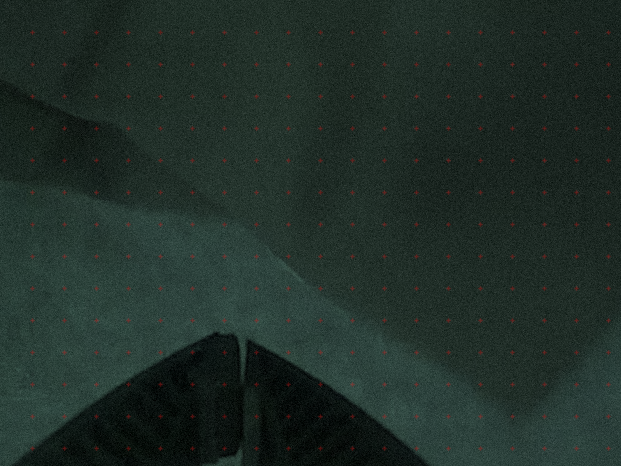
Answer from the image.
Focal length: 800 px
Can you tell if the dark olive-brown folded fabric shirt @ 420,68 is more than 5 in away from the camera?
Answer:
yes
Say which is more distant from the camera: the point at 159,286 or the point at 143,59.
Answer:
point at 159,286
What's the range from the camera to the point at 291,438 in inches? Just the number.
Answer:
4.2
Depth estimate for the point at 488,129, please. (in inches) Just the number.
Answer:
7.2
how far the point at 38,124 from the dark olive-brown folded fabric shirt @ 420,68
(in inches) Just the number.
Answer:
3.4
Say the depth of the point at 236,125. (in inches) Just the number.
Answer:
7.2
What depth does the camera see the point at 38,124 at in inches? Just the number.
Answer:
7.2
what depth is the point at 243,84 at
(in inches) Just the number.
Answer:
7.0
